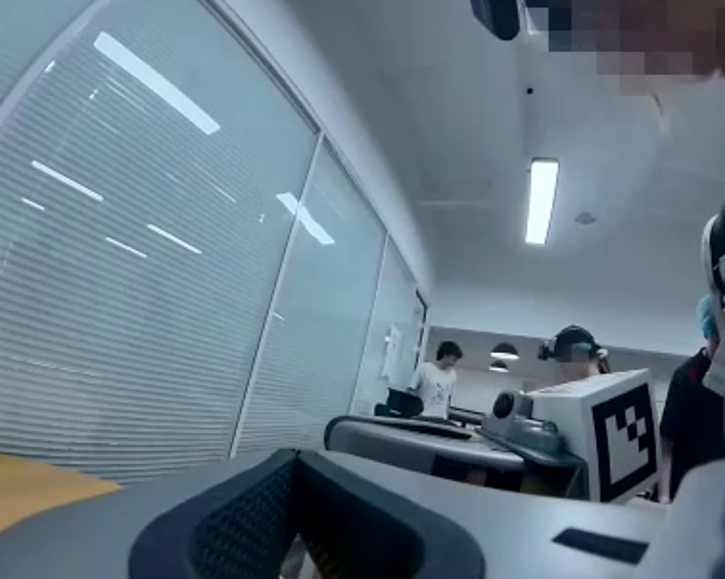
In this picture, how far from the camera is the spot at pixel (507, 123) in inches?
96.5 in
What's the z-distance of the spot at pixel (288, 292) from the camera in inches?
51.0 in
Figure out whether the spot at pixel (275, 200) or the spot at pixel (181, 250) is nearer the camera.
The spot at pixel (181, 250)
Say the depth of the spot at pixel (202, 294). Use inches.
34.4 in
Quick check: how far is the spot at pixel (181, 250) from the spot at pixel (507, 123) in inches?
113.7 in
What distance is there between the spot at pixel (156, 493) and the spot at pixel (275, 200) in inches?
49.5 in
